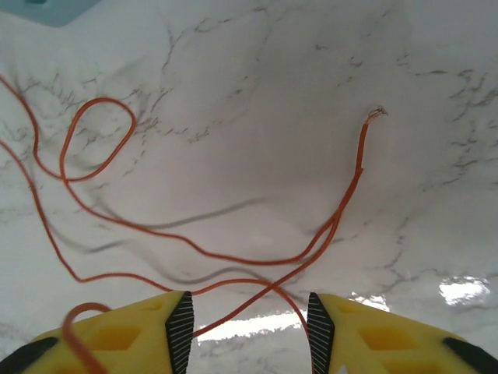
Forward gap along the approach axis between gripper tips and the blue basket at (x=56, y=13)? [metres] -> 0.081
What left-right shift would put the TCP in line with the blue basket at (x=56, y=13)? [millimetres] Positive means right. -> -84
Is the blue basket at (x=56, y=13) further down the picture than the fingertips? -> no
